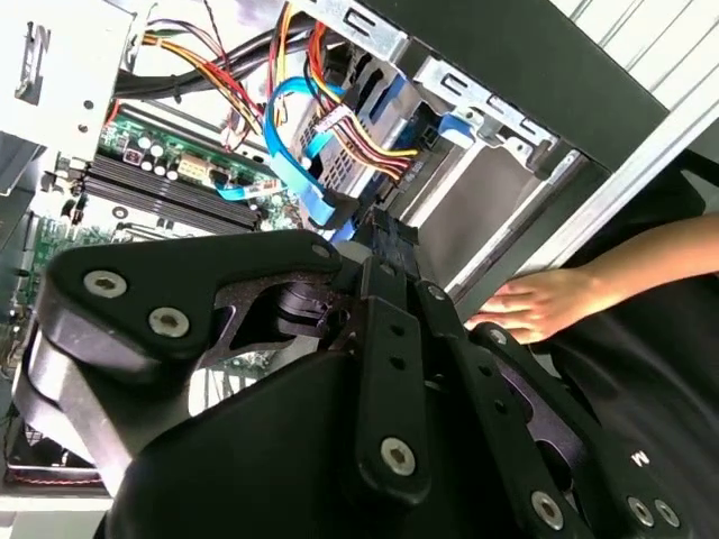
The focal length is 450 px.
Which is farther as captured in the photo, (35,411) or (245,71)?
(245,71)

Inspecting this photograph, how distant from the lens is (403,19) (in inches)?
6.23

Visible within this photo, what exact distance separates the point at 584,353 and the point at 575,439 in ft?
2.353

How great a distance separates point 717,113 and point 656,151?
0.201 ft

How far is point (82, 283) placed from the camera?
68 millimetres

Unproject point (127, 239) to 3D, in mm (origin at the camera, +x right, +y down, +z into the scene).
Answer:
(-195, -23, 375)

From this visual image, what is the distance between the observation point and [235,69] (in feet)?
0.858

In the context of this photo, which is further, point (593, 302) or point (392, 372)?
point (593, 302)

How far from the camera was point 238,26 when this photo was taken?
296 mm

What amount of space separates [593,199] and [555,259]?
89 millimetres

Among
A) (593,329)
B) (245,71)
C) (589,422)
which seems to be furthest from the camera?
(593,329)

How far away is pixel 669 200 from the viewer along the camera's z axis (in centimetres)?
83.0

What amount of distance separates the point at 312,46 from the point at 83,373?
17.1 centimetres

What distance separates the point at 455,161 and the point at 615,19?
0.816 ft

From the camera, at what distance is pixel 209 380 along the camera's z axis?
0.488m

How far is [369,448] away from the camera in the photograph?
0.063 m

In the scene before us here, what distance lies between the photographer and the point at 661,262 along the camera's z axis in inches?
21.24

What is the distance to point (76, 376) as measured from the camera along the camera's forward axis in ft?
0.216

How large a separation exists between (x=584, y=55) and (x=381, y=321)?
160 millimetres

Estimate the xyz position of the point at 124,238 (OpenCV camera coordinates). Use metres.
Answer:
(-0.197, -0.024, 0.373)

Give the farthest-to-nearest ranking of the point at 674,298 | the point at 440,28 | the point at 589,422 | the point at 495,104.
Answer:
the point at 674,298
the point at 495,104
the point at 440,28
the point at 589,422

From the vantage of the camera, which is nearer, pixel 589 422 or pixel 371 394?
pixel 371 394

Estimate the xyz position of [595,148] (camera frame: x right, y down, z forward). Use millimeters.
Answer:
(115, -57, 213)
